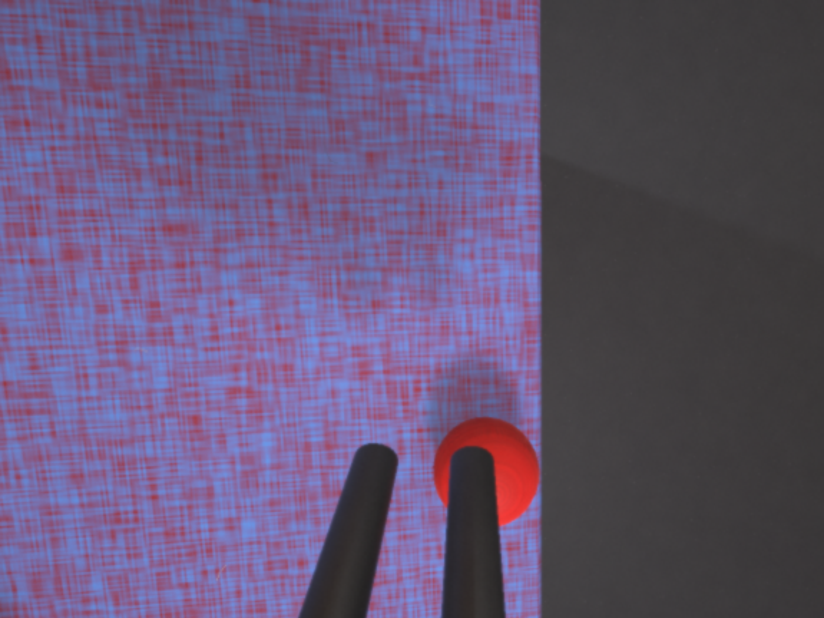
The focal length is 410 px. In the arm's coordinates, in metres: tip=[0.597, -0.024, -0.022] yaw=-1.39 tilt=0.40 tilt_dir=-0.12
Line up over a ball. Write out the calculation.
Ball: at (508, 462)
Going straight down, the gripper lands at: (420, 404)
Error right in the picture ≈ 0.030 m
Error up in the picture ≈ -0.010 m
Picture right, in the arm's axes = (cos(yaw), sin(yaw)) = (cos(-1.39), sin(-1.39)) = (0.180, -0.984)
Picture up, in the arm's axes = (-sin(yaw), cos(yaw)) = (0.984, 0.180)
Move = error right · picture right + error up · picture up = 0.030 · (0.180, -0.984) + (-0.010) · (0.984, 0.180) = (-0.004, -0.031) m
Goal = tip + move = (0.597, -0.024) + (-0.004, -0.031) = (0.593, -0.055) m
Distance to move = √((-0.004)² + (-0.031)²) = 0.031 m
Lined up before moving (within 0.02 m)? 0.031 ≥ 0.02, so no
